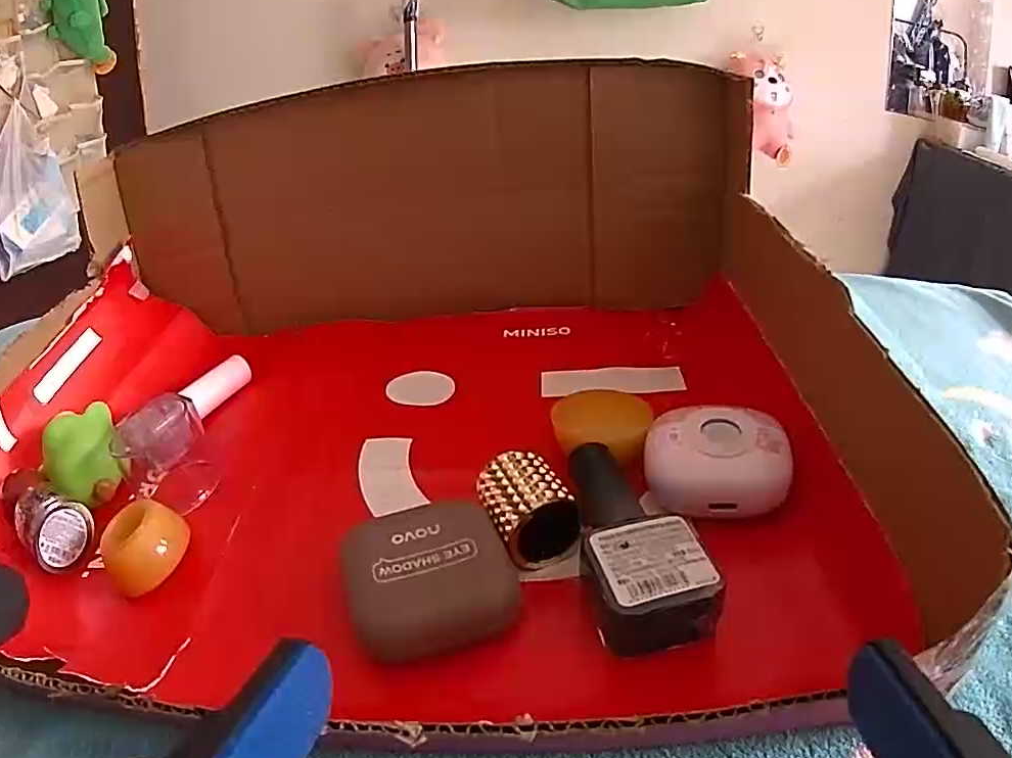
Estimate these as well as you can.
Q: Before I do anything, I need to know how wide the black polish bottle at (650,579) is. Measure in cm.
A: approx. 3.3 cm
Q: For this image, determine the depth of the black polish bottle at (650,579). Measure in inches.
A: approx. 6.3 in
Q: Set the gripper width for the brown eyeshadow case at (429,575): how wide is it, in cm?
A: approx. 4.7 cm
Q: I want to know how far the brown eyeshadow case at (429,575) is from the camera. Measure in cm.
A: approx. 16.5 cm
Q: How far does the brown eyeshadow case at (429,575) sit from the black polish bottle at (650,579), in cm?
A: approx. 5.9 cm
